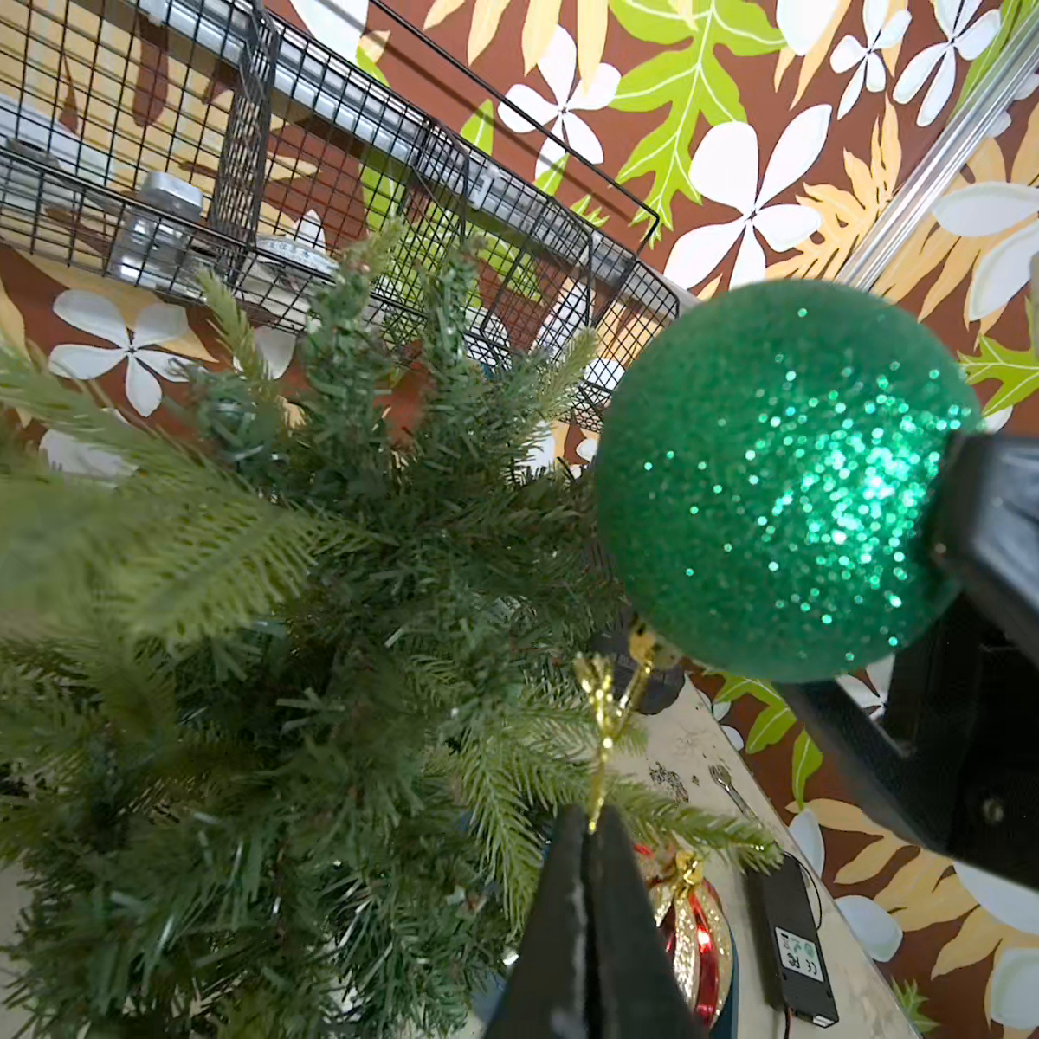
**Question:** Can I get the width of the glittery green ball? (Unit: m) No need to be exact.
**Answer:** Best guess: 0.04 meters.

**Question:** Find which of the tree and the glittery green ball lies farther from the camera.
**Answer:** The tree is the farther one.

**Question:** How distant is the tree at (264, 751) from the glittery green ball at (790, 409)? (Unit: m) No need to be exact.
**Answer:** The distance is about 0.21 meters.

